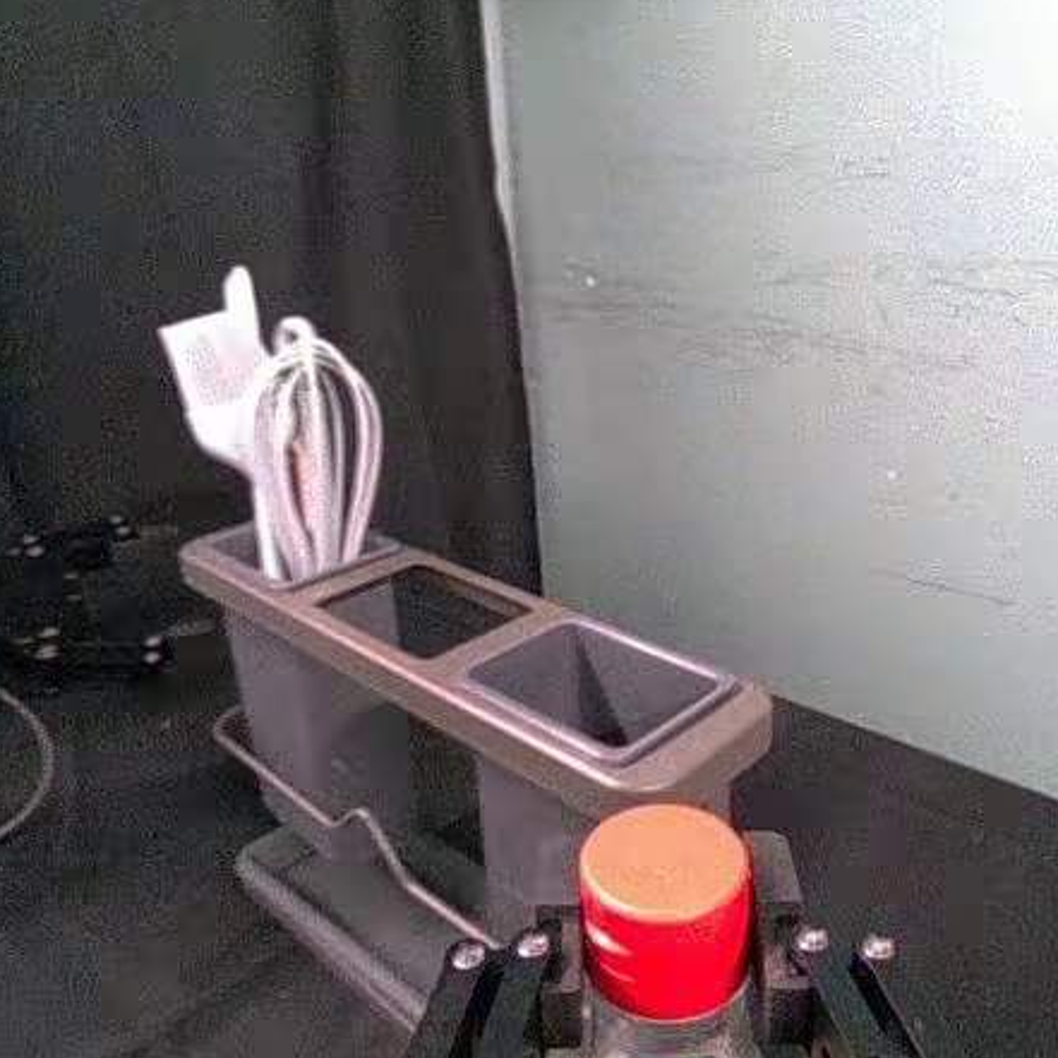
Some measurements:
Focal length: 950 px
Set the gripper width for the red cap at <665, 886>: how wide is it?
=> 2.5 cm
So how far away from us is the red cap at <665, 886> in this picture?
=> 13.6 cm
